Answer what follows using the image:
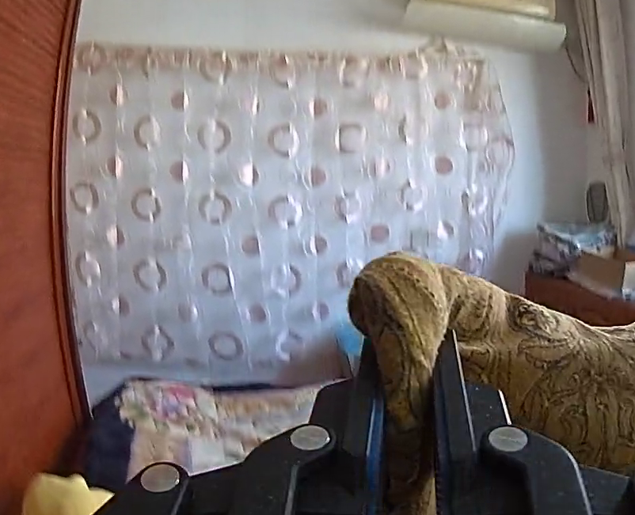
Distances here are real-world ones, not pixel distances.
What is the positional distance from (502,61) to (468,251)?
0.948 meters

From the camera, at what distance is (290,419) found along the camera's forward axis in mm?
1345

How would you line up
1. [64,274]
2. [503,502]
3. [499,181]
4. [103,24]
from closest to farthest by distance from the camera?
[503,502]
[64,274]
[103,24]
[499,181]

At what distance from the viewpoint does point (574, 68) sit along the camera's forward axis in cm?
213.3

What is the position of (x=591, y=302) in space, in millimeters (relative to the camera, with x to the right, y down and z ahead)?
(1129, 205, 1813)

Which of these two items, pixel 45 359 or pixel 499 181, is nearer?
pixel 45 359

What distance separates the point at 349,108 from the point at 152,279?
1117 mm

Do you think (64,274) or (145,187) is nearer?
(64,274)

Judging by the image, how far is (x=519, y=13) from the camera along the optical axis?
1891mm

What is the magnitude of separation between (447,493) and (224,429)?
1299mm

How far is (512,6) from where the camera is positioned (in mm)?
1899

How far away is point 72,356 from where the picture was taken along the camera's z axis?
1.164 metres

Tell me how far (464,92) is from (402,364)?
2236 mm

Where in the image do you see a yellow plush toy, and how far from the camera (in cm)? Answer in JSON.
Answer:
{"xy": [55, 509], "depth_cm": 51.7}

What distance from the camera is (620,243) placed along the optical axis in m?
1.916

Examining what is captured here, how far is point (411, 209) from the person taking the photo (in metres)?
2.148

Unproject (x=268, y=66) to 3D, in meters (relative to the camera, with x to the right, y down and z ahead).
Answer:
(-0.231, -0.798, 1.966)

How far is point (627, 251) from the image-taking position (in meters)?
1.789
